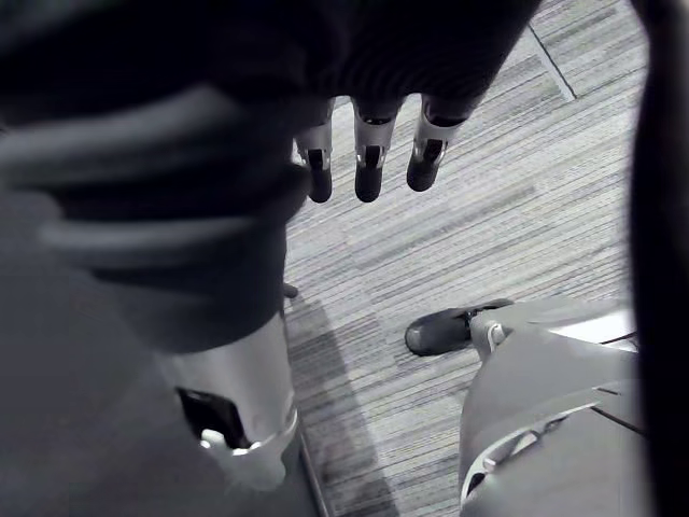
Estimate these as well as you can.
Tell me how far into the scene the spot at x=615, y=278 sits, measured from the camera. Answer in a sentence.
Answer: The spot at x=615, y=278 lies at roughly 0.509 m from the camera.
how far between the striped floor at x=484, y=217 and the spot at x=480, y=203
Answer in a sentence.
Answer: The segment joining the striped floor at x=484, y=217 and the spot at x=480, y=203 has a length of 0.027 m.
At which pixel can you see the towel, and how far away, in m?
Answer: I can't find the towel in this picture.
